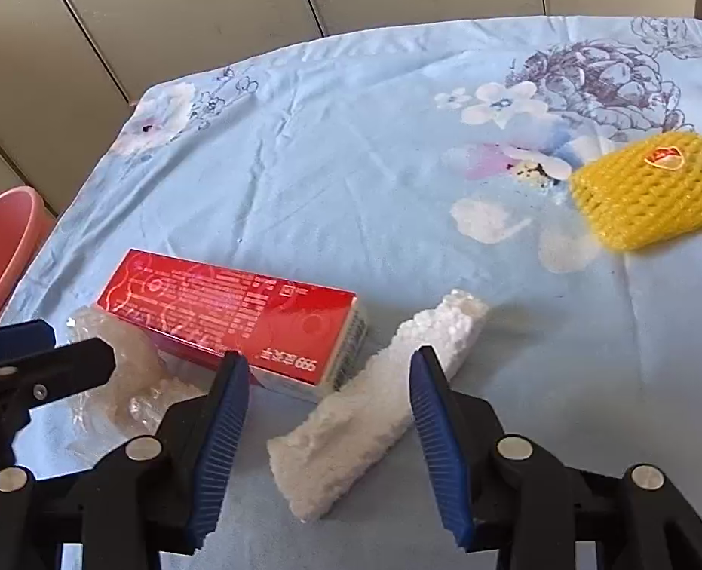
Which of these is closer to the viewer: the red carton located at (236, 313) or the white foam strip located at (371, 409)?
The white foam strip, by the look of it.
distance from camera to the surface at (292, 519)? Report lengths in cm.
Approximately 15.5 cm.
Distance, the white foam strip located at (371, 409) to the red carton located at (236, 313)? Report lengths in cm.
About 7.0 cm, straight-line.
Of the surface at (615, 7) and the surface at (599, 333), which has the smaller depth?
Closer: the surface at (599, 333)
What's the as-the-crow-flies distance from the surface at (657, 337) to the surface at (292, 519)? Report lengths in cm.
Looks like 15.3 cm.
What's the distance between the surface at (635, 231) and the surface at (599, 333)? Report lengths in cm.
About 4.4 cm, straight-line.
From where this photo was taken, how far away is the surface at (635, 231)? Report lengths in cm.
Maybe 16.2 cm.
